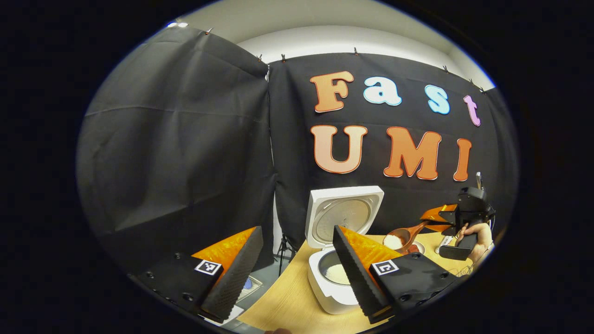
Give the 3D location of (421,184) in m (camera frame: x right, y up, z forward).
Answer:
(0.712, -0.110, 0.624)

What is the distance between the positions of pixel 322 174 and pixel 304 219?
39.5cm

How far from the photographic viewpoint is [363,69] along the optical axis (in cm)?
70.0

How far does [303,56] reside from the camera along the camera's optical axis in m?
0.844

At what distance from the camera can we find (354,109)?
0.764 metres

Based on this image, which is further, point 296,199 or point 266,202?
point 296,199

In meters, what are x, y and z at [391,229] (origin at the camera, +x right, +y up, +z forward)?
(0.578, -0.432, 0.703)

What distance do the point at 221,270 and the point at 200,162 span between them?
1.802ft

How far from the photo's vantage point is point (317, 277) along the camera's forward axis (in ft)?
0.984

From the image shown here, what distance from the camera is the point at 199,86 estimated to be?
45.3 cm

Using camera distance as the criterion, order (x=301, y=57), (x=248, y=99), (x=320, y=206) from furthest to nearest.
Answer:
(x=301, y=57), (x=248, y=99), (x=320, y=206)

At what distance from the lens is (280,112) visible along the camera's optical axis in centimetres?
93.1

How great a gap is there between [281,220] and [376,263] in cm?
101.4

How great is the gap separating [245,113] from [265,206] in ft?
2.044

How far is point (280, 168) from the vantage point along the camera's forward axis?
0.955m

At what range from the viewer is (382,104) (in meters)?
0.691

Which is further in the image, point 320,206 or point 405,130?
point 405,130
